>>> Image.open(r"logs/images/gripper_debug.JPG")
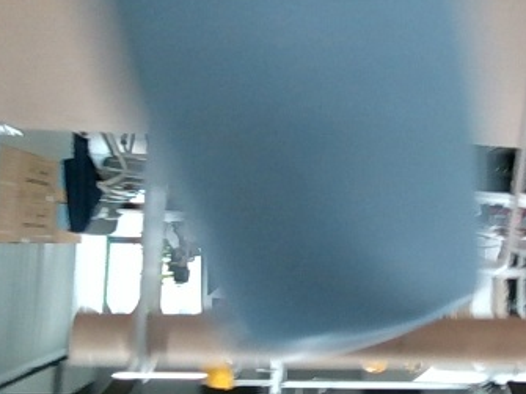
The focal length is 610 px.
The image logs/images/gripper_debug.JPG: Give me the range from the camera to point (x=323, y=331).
Around 5.6 inches
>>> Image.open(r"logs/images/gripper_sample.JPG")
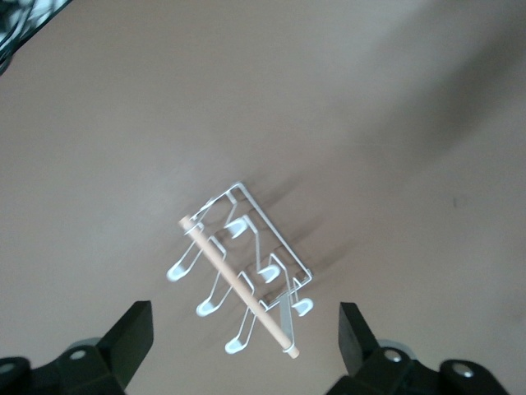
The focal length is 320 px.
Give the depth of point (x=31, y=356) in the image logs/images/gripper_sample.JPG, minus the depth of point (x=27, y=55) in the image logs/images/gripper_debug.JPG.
4.3 inches
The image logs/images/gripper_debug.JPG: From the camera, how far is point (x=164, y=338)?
Around 6.4 inches
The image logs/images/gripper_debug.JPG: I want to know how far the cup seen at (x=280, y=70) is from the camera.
Around 5.6 inches
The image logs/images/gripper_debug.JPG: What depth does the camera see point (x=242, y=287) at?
Around 5.6 inches
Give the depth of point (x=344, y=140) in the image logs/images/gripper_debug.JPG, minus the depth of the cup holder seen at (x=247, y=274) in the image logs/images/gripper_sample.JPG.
-18.5 inches
